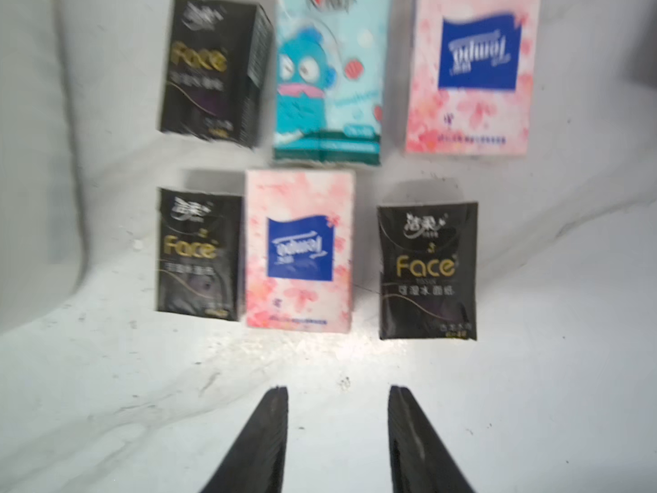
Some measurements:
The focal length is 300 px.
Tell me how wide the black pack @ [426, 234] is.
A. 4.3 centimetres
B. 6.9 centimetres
A. 4.3 centimetres
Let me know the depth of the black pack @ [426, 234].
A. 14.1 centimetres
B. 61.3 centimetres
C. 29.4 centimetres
A. 14.1 centimetres
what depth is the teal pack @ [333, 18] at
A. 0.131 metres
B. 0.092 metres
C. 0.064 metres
A. 0.131 metres
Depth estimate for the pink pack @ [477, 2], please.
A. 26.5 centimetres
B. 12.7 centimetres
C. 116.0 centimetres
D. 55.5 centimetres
B. 12.7 centimetres
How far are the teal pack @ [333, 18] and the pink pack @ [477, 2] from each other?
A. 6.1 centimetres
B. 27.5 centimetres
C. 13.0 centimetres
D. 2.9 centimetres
A. 6.1 centimetres
